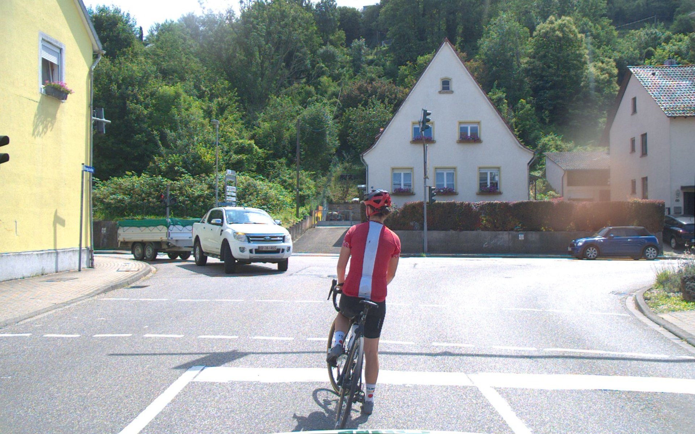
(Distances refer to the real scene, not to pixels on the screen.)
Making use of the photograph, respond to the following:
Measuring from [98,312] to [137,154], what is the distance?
3312 centimetres

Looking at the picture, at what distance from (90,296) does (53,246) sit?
4.30m

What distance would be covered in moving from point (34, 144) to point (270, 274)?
655cm

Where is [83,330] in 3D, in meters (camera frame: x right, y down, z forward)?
(-3.76, 1.55, 8.14)

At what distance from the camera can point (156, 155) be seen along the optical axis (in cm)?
4176

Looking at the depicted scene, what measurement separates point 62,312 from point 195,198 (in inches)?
926

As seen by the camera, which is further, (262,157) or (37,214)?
(262,157)

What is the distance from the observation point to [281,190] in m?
46.4

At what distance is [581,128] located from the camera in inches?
2766

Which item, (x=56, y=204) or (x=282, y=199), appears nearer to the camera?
(x=56, y=204)

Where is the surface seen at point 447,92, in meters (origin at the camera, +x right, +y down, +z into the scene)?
(5.66, -6.91, 34.88)

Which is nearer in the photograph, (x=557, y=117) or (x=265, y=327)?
(x=265, y=327)

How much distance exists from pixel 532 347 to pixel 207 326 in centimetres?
438

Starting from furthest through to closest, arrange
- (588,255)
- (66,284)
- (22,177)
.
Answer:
(588,255)
(22,177)
(66,284)

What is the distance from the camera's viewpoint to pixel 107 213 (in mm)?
32932

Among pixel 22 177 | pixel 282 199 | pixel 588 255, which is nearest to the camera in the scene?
pixel 22 177

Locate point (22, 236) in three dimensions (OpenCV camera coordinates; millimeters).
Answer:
(-7781, 516, 13747)

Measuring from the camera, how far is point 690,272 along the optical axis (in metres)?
12.3

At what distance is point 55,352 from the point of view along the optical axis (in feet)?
22.4

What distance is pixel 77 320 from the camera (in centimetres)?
901

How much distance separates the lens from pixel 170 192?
109 ft

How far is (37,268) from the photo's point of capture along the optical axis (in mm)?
14303

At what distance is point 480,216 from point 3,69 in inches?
867
